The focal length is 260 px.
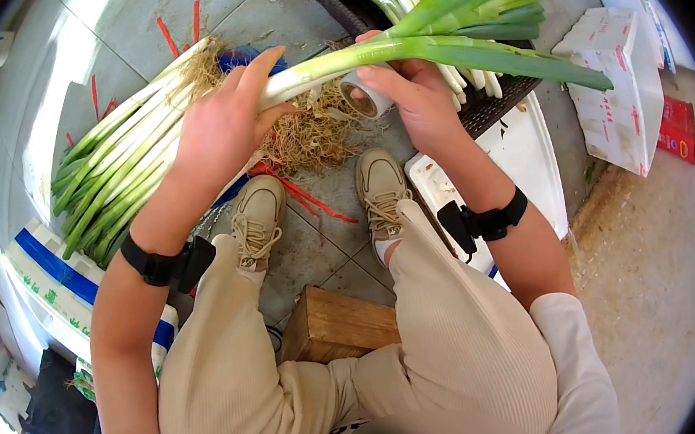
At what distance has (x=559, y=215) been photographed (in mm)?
709

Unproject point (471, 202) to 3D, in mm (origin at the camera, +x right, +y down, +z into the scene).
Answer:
(141, -18, 272)

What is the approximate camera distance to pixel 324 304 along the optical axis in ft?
1.95

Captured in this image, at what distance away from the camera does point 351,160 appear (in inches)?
21.86

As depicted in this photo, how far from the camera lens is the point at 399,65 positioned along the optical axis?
0.23 meters

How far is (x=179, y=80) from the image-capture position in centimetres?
34.4

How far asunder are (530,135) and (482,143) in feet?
0.61

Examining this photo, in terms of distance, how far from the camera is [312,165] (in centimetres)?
52.4

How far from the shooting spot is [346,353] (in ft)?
1.65

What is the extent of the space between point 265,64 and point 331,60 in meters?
0.06

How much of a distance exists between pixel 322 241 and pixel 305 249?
0.146 feet

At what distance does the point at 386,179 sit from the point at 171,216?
414 mm

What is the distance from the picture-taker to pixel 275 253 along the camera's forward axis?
0.60 meters

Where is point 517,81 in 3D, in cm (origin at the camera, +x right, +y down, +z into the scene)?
(43.8, -35.6, 49.2)

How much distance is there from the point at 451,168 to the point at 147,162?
0.52m

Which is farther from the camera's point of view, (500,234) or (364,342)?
(364,342)

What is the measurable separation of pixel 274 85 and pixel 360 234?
0.45 m

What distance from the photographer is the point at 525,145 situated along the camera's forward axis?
58.7 centimetres

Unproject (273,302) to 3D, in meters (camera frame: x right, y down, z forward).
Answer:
(-0.196, 0.228, 0.644)
